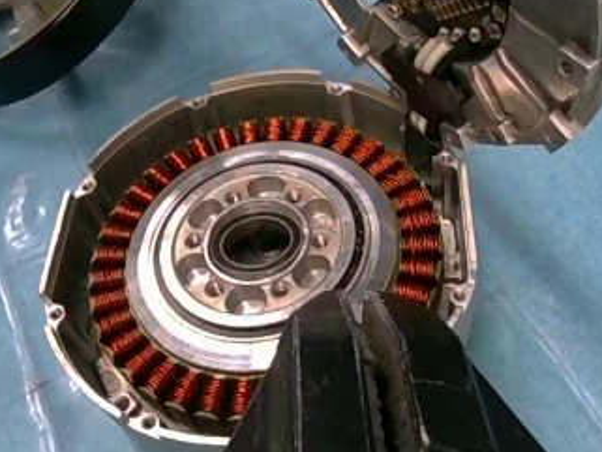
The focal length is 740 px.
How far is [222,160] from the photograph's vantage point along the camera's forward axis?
16.3 cm

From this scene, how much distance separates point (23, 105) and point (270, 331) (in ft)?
0.46

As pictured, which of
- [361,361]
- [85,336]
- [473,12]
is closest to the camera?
[361,361]

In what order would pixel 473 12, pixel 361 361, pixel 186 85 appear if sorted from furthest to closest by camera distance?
pixel 186 85 > pixel 473 12 > pixel 361 361

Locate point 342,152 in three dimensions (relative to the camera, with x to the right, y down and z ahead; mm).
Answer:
(9, -16, 167)

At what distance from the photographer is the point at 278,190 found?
15.5cm

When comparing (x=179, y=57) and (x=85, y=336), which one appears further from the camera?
(x=179, y=57)

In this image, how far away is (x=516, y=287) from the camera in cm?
17.5

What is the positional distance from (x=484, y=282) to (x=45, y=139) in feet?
0.45

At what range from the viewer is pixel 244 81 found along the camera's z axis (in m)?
0.17

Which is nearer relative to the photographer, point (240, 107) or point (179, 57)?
point (240, 107)

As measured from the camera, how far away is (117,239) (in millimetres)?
158

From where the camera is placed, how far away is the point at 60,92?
0.775ft

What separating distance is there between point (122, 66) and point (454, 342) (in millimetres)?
186

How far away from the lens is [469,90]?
0.469 ft

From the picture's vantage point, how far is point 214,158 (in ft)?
0.54

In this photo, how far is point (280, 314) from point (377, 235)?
25 millimetres

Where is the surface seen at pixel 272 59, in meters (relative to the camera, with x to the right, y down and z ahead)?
(-0.009, -0.051, 0.230)

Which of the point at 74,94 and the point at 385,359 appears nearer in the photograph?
the point at 385,359

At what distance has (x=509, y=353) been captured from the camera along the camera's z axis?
0.17 m

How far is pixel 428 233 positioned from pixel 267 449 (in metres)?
0.09

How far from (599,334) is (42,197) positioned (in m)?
0.15

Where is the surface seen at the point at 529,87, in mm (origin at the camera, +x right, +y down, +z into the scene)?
(38, -23, 127)
